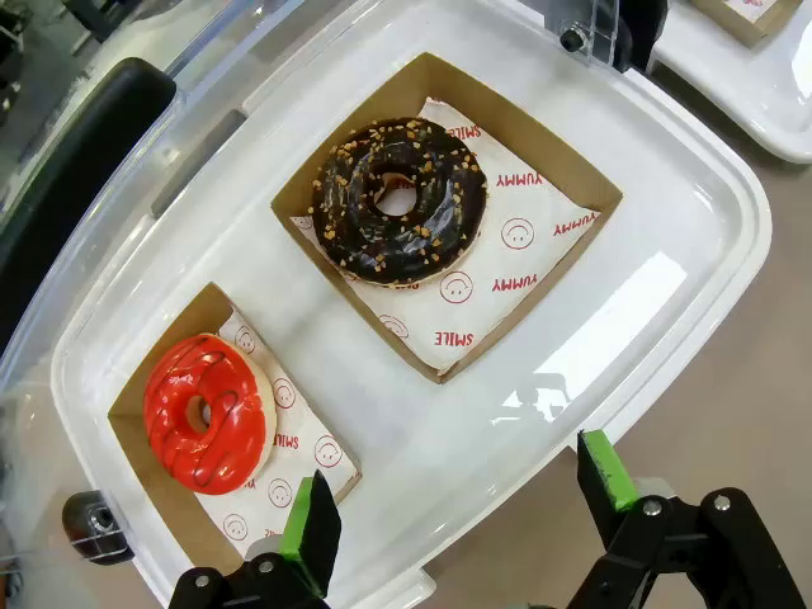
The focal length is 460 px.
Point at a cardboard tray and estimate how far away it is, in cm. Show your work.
Location: (426, 76)
Opposite edges: (353, 306), (529, 116)
Apparent span = sqrt((529 - 353)**2 + (306 - 116)**2) = 259 px
Physical span ~ 14.4 cm
Depth = focal length * physical span / apparent span = 460 * 14.4 / 259 = 25.6 cm
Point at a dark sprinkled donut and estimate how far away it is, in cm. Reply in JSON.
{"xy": [385, 248], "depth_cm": 23.0}
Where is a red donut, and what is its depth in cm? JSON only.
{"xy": [212, 459], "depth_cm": 23.5}
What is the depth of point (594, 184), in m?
0.223
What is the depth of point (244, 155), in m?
0.289
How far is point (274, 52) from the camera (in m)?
0.278
